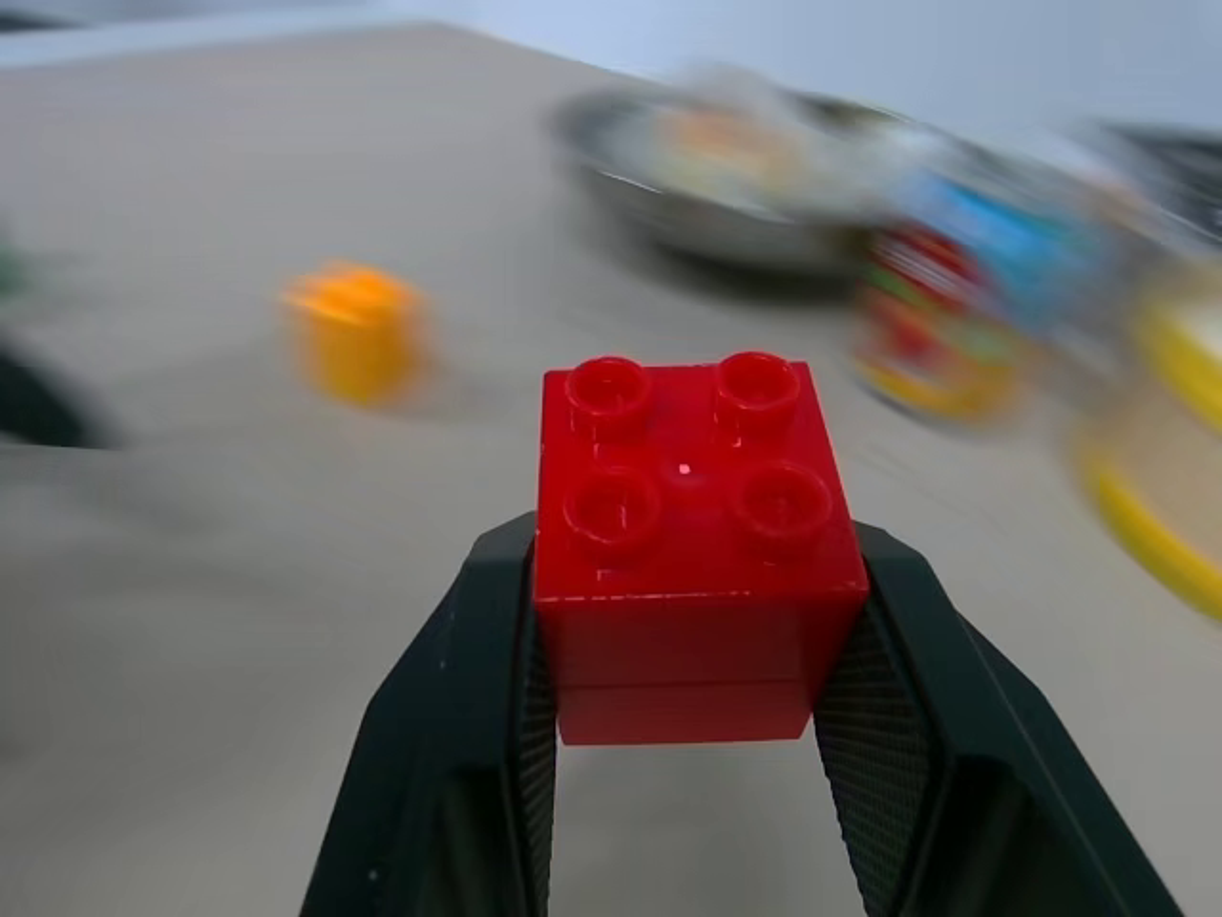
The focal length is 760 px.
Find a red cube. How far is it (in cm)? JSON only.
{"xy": [701, 572], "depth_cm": 7.1}
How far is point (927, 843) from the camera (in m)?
0.062
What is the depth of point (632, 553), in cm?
7.1
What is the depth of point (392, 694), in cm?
6.3
